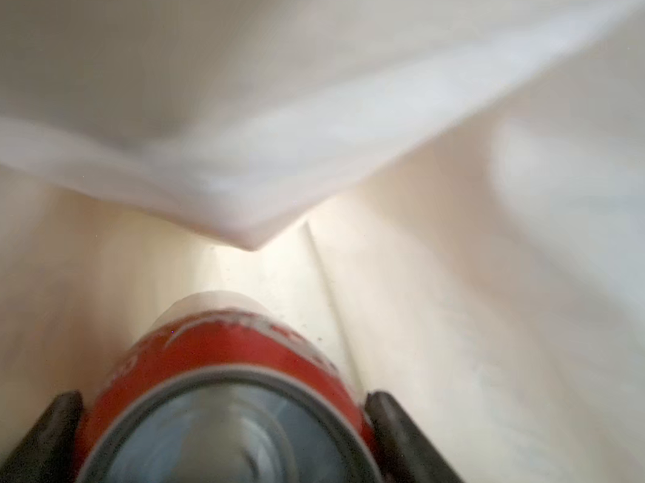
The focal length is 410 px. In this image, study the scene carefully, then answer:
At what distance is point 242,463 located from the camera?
0.075 metres

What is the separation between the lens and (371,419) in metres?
0.099

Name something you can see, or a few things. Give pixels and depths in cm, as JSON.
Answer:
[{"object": "can", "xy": [224, 481], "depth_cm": 7.3}]

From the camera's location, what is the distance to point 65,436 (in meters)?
0.079

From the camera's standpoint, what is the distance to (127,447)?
0.222 feet

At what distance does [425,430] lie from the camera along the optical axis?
7.39 inches
